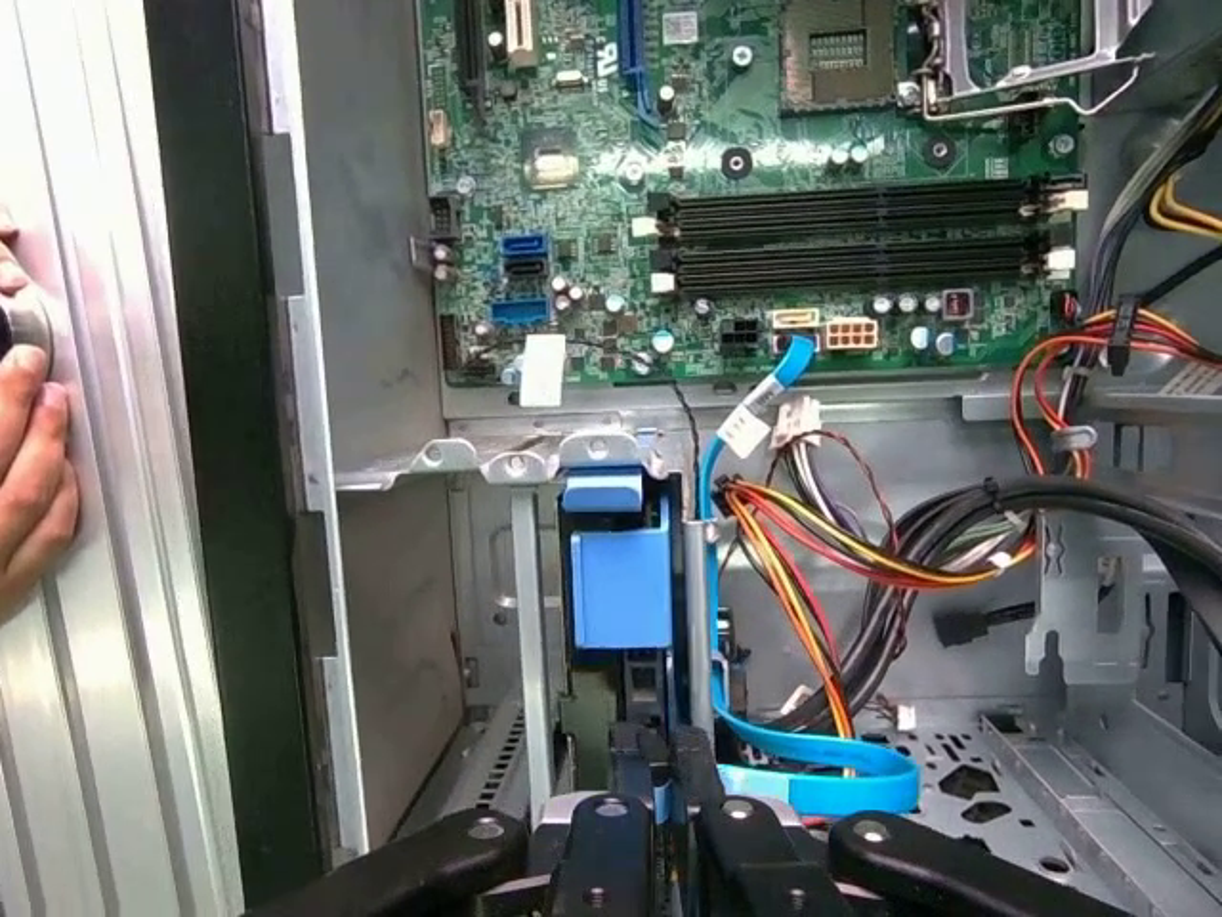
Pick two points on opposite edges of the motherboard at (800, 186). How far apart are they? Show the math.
Physical size ≈ 23.8 cm
Edges: (431, 193), (1080, 182)
Size in the image = sqrt((1080 - 431)^2 + (193 - 182)^2) = 649 px
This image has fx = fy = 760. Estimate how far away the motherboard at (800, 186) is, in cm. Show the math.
Depth = focal length * physical size / size in the image = 760 * 23.8 / 649 = 27.9 cm
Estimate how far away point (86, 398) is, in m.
0.342
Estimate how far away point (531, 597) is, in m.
0.170
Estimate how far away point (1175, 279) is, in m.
0.284
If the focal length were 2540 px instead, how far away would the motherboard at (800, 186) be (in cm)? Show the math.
Depth = focal length * physical size / size in the image = 2540 * 23.8 / 649 = 93.1 cm
